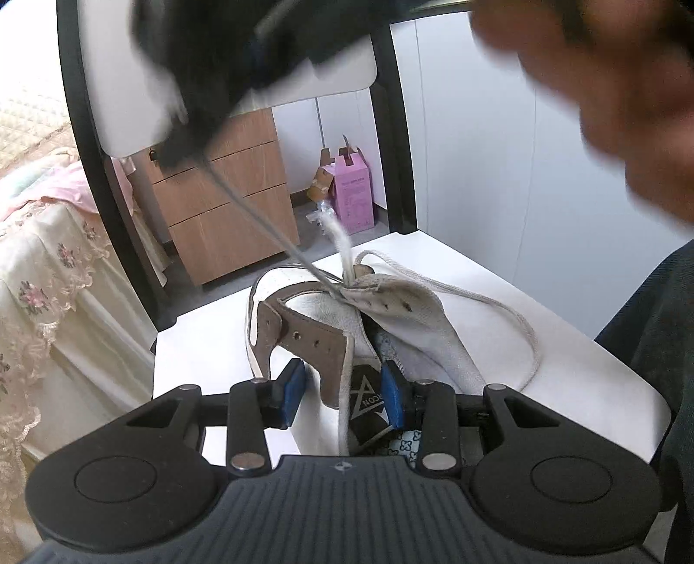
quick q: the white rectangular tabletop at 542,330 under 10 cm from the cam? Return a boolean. false
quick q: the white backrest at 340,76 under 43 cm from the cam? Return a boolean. true
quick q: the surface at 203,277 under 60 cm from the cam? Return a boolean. false
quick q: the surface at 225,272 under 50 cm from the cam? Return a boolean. false
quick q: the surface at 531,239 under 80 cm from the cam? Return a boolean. true
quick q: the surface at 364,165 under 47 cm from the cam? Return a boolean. false
